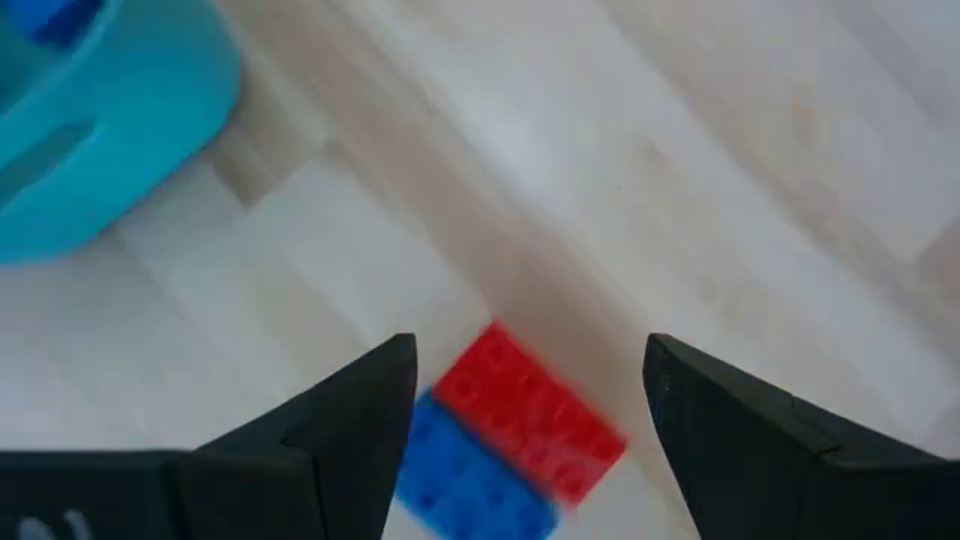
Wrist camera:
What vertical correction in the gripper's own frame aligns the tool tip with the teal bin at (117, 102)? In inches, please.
The up/down move of the end effector in its own frame that lines it up with the teal bin at (117, 102) is 2.1 in up.
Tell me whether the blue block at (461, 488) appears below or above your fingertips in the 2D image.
The blue block at (461, 488) appears below the fingertips in the 2D image.
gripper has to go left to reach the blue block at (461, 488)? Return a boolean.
True
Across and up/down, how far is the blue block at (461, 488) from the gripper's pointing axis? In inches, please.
Aligning the claw with the blue block at (461, 488) in gripper coordinates takes 0.8 in to the left and 2.6 in down.
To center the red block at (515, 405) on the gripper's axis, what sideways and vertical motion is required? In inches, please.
The sideways and vertical offset from the gripper's axis to the red block at (515, 405) is 0.1 in to the left and 1.7 in down.
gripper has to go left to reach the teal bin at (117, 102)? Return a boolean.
True
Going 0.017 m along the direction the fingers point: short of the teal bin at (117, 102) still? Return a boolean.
True
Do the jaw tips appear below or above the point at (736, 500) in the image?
The jaw tips appear above the point at (736, 500) in the image.
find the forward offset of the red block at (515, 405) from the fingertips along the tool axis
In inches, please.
The approach depth from the fingertips to the red block at (515, 405) is about 1.6 in.
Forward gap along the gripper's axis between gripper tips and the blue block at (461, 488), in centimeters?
For the fingertips to be even with the blue block at (461, 488), the arm must advance 2.9 cm.
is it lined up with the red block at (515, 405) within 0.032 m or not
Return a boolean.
False
